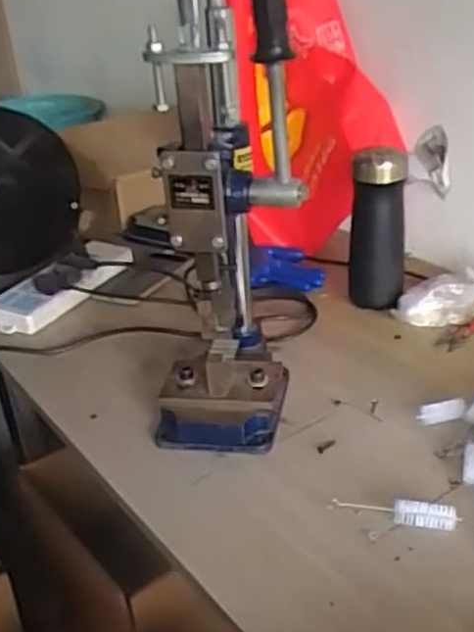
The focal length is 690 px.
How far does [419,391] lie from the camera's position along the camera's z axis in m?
0.737

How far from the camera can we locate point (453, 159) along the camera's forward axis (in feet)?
3.273

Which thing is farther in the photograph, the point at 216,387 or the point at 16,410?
the point at 16,410

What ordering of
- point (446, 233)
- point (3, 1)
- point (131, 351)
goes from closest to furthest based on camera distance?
point (131, 351), point (446, 233), point (3, 1)

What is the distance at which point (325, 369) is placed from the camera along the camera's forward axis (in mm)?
821

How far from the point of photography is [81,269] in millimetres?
1013

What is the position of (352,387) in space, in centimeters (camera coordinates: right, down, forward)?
(13.0, 8.1, 77.4)

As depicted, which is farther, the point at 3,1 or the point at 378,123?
the point at 3,1

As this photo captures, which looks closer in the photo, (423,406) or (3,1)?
(423,406)

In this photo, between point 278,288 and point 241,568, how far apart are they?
52.0 centimetres

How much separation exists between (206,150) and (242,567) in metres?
0.345

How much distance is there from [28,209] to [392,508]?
722mm

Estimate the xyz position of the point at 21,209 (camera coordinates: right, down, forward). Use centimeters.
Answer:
(-31.0, -15.3, 104.8)

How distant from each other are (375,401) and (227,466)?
0.179 m

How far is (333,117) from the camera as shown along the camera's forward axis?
1.052m

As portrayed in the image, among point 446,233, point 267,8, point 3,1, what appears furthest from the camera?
point 3,1

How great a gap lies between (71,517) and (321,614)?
659 mm

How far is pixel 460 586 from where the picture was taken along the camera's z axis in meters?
0.504

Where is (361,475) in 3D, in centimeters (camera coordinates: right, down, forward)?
(11.5, 14.7, 62.3)

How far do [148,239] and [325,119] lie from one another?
35.5 centimetres

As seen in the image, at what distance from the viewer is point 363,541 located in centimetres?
55.7

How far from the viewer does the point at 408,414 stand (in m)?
0.711

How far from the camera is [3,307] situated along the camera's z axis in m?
0.950
